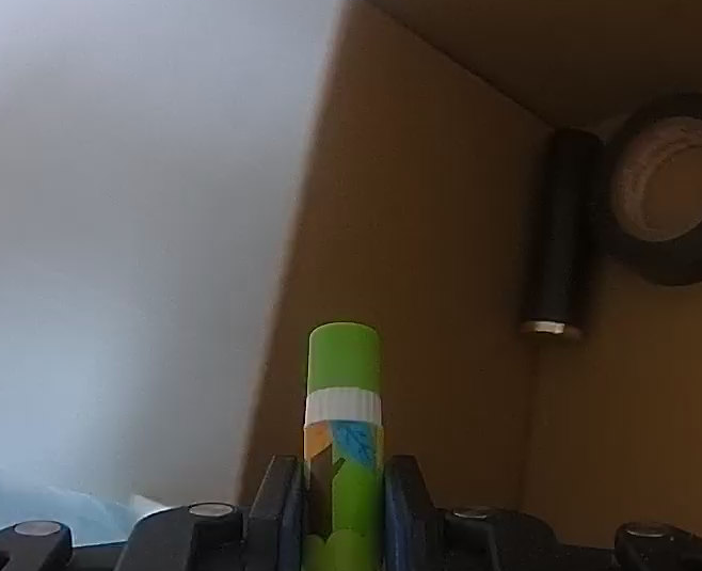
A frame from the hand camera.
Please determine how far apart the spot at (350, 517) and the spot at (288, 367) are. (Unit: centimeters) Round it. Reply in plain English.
The spot at (350, 517) and the spot at (288, 367) sit about 10 centimeters from each other.
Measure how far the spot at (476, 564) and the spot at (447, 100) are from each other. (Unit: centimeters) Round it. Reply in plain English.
The distance from the spot at (476, 564) to the spot at (447, 100) is 20 centimeters.
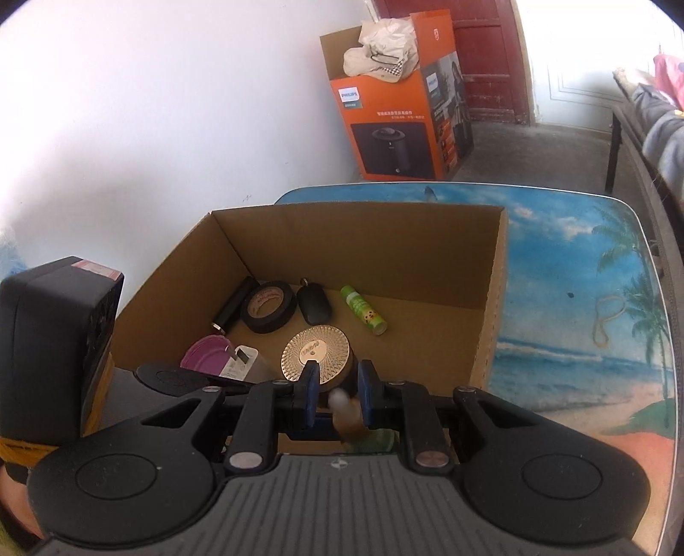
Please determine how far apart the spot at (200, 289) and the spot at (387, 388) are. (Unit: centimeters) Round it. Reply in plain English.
The spot at (200, 289) and the spot at (387, 388) sit about 29 centimeters from each other.
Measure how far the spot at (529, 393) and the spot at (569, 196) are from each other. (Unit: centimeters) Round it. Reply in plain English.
The distance from the spot at (529, 393) to the spot at (569, 196) is 28 centimeters.
